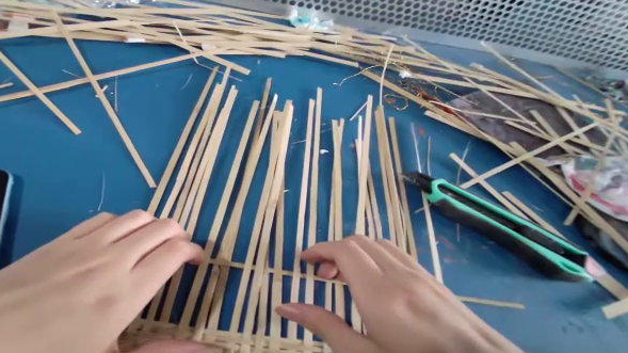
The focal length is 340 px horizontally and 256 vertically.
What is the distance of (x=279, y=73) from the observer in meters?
0.360

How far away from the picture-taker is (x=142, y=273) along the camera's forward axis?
5.71 inches

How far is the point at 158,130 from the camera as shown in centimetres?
25.9

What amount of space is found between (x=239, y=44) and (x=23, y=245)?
327 millimetres

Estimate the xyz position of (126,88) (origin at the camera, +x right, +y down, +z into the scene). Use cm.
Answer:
(-16.9, -10.7, 27.4)

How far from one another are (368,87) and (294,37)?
0.123 meters

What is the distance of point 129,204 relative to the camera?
213 mm

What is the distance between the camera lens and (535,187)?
38.1 centimetres

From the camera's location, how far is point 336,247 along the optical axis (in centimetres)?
20.0

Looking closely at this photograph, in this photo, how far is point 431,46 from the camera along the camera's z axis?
20.00 inches

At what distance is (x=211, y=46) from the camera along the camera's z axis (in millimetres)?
343

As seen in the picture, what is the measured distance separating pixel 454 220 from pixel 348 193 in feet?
0.307

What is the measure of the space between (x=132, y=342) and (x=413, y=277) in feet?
0.503

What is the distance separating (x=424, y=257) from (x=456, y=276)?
0.030 metres

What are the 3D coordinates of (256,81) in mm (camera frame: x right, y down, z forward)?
(-60, -130, 337)

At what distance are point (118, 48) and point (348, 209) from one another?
301 mm

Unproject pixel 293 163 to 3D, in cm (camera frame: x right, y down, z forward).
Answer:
(-1.9, -1.5, 28.6)

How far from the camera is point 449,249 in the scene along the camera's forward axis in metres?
0.293
